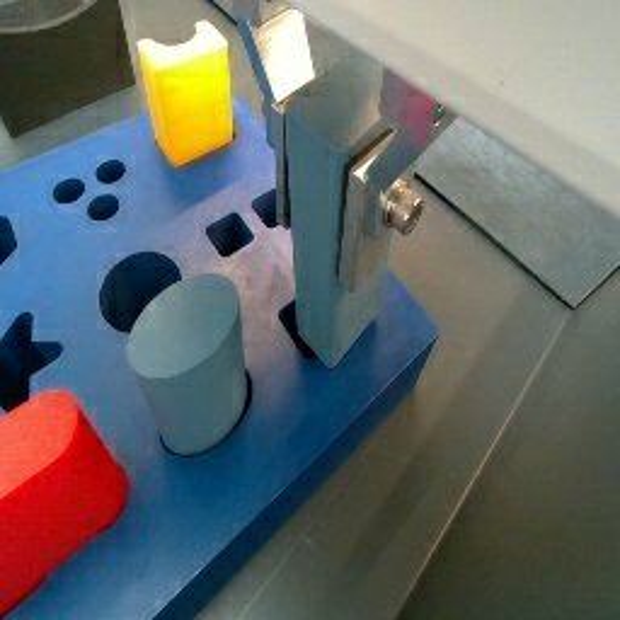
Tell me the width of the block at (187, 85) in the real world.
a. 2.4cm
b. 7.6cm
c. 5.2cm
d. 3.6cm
c.
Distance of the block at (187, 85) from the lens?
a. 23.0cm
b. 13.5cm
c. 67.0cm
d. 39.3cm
a.
